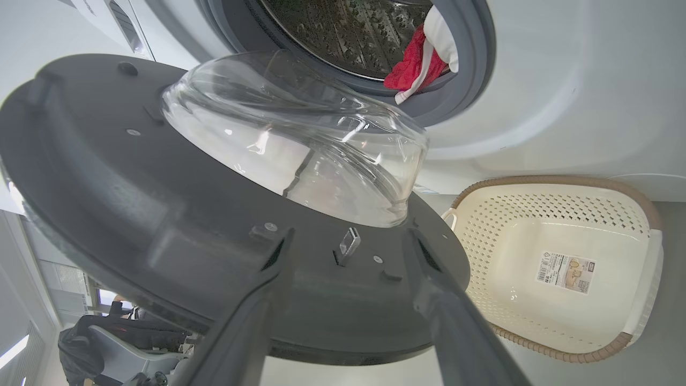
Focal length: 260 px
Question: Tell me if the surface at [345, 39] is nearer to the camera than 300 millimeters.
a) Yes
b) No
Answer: b

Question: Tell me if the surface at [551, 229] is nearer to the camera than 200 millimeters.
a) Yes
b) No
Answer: b

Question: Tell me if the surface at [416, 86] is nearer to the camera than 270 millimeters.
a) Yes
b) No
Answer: b

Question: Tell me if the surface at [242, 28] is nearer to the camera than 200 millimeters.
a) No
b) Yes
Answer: a

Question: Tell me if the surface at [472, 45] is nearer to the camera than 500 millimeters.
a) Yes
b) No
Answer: a

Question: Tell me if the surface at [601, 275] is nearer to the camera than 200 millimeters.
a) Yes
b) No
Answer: b

